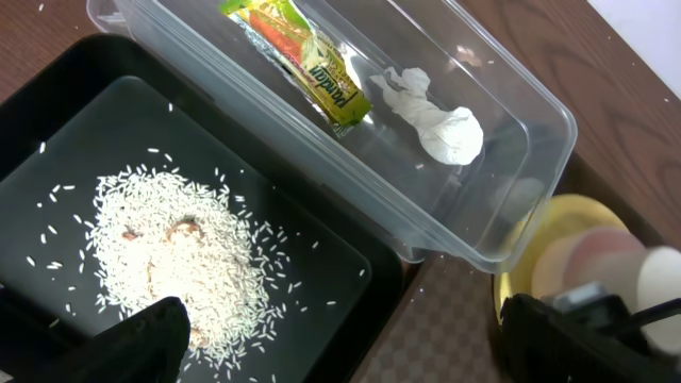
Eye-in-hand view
The camera sees the snack wrapper @ (303, 64) at a depth of 27.8 cm.
The tissue @ (436, 122) appears at a camera distance of 28.3 cm.
Straight-line distance, the black tray @ (320, 310) to the snack wrapper @ (303, 64): 19.8 cm.
Looking through the camera, point (75, 165) is about 23.9 cm away.
The range from the camera to the black tray @ (320, 310) is 27.6 cm.
Of point (666, 219) and point (144, 366), the one farther from the camera is point (666, 219).
The distance from the camera to point (253, 31) is 26.6 cm.
Between point (397, 209) and point (487, 62), the one that comes first in depth is point (397, 209).
